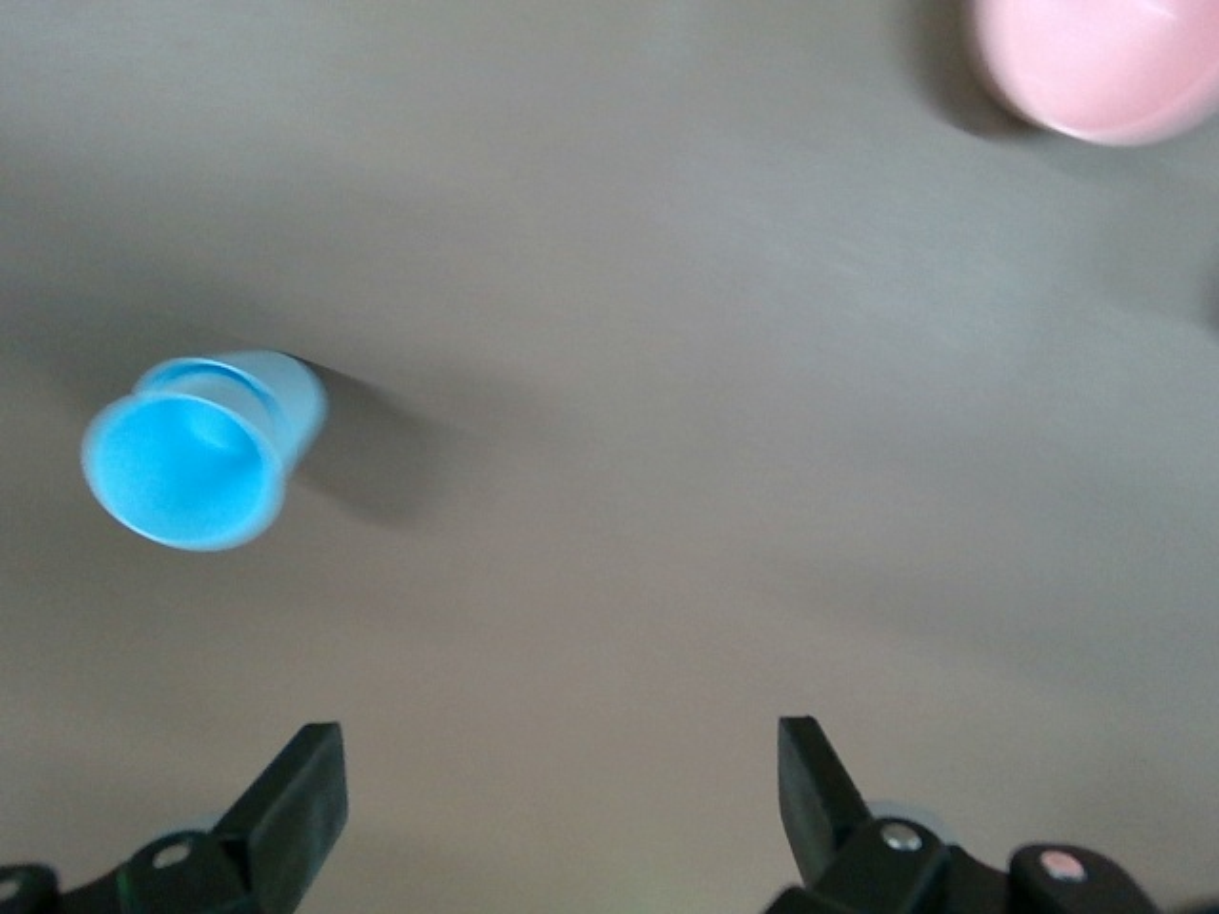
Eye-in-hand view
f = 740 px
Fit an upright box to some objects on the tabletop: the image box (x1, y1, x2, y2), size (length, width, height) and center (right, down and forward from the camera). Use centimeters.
blue plastic cup: [82, 350, 326, 550]; [8.3, 7.3, 13.2]; [-19.3, -1.6, 38.7] cm

